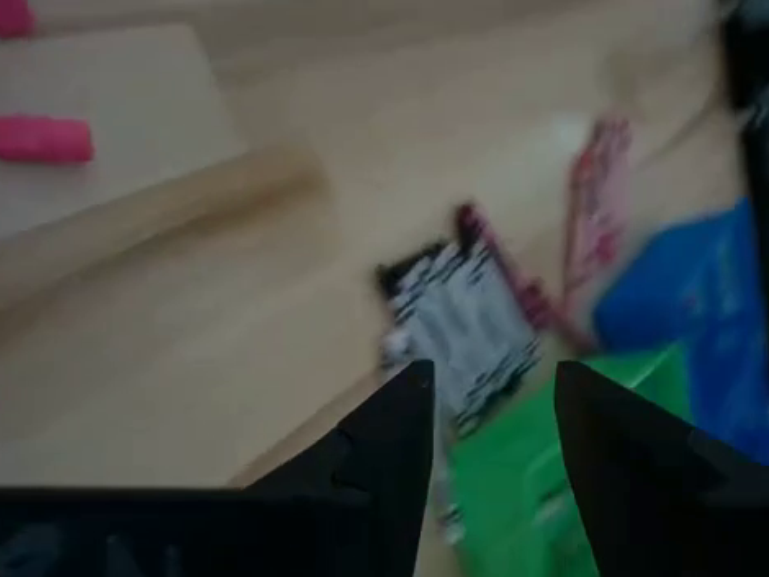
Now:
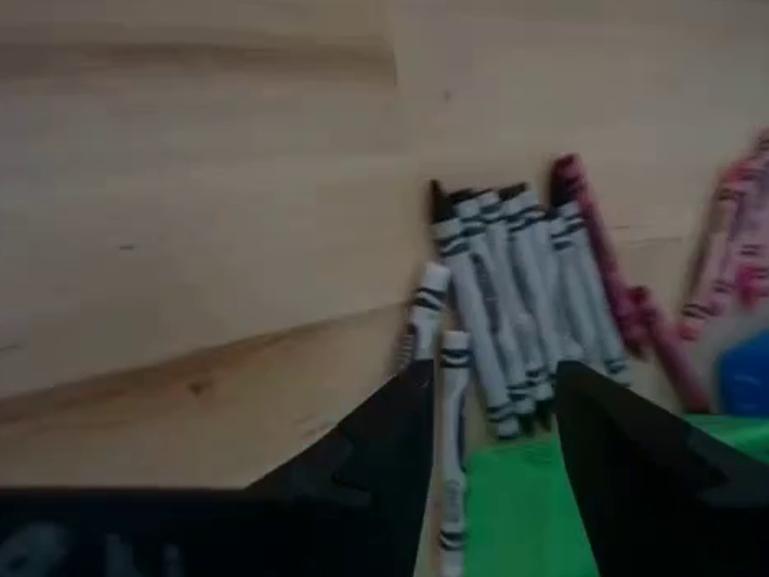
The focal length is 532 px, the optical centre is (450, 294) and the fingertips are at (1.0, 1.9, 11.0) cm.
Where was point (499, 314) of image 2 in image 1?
[449, 347]
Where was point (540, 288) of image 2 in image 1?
[470, 316]
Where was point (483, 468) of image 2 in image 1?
[462, 461]
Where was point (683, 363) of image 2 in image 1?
[572, 324]
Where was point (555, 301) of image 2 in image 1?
[481, 321]
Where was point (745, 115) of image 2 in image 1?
[578, 109]
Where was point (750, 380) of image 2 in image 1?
[619, 320]
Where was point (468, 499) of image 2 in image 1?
[455, 485]
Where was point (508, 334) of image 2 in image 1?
[458, 359]
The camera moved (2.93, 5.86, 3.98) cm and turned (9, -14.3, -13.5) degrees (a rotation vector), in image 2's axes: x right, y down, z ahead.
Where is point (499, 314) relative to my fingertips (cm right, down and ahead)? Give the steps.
In image 1: (449, 347)
Lens distortion: small
Without the rotation = (449, 347) rotated by (-9, 14.3, 13.5) degrees = (562, 450)
Shift in y = 450 - 314 = 136 px
Pixels from centre = 450 - 294 = 156 px
Depth = (focal length * move down - pixels from centre * move ahead) / shift = (532 * 5.86 - 156 * 3.98) / 136 = (3117.52 - 620.88) / 136 = 2496.64 / 136 = 18.4 cm
Right of the camera = (x - centre x) * depth / focal length = (499 - 450) * 18.4 / 532 = 1.7 cm
Down from the camera = (y - centre y) * depth / focal length = (314 - 294) * 18.4 / 532 = 0.7 cm
From the fingertips = (right, down, depth) - fingertips = (1.7, 0.7, 18.4) - (1.0, 1.9, 11.0) = (0.7, -1.2, 7.4) cm
Between the fingers? no
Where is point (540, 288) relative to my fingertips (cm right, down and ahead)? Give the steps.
In image 1: (470, 316)
Lens distortion: small
Without the rotation = (470, 316) rotated by (-9, 14.3, 13.5) degrees = (591, 424)
Shift in y = 424 - 288 = 136 px
Pixels from centre = 424 - 294 = 130 px
Depth = (focal length * move down - pixels from centre * move ahead) / shift = (532 * 5.86 - 130 * 3.98) / 136 = (3117.52 - 517.4) / 136 = 2600.12 / 136 = 19.1 cm
Right of the camera = (x - centre x) * depth / focal length = (540 - 450) * 19.1 / 532 = 3.2 cm
Down from the camera = (y - centre y) * depth / focal length = (288 - 294) * 19.1 / 532 = -0.2 cm
From the fingertips = (right, down, depth) - fingertips = (3.2, -0.2, 19.1) - (1.0, 1.9, 11.0) = (2.2, -2.1, 8.1) cm
Between the fingers? no
